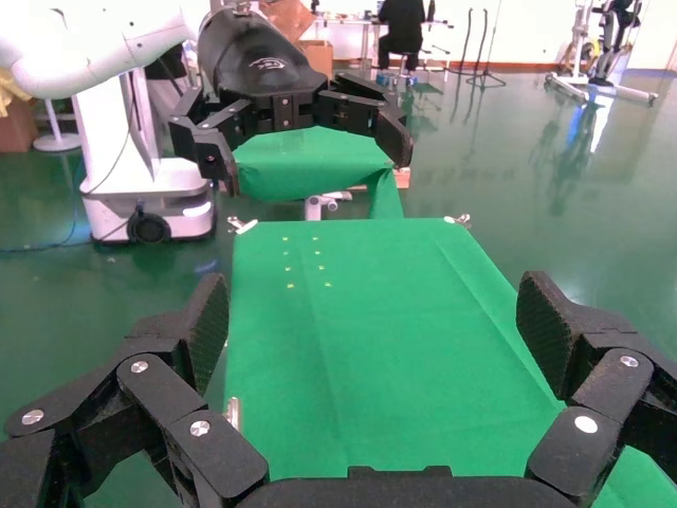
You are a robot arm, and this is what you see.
**Question:** How far back from the lens is the spot at pixel [371, 445]? Answer in a sentence.
**Answer:** The spot at pixel [371, 445] is at a depth of 0.62 meters.

**Question:** Am I right that the spot at pixel [620, 29] is closer to the camera than the spot at pixel [562, 69], or not?
**Answer:** Yes

**Question:** Estimate how far from the lens the spot at pixel [443, 308] is. Answer in a sentence.
**Answer:** The camera depth at the spot at pixel [443, 308] is 0.85 meters.

**Question:** What distance is the spot at pixel [8, 356] from the camera at? Answer in a sentence.
**Answer:** Relative to the camera, the spot at pixel [8, 356] sits at a depth of 1.48 meters.

**Question:** The spot at pixel [143, 310] is how far from the camera? Answer in a sentence.
**Answer:** From the lens, the spot at pixel [143, 310] is about 1.68 meters away.

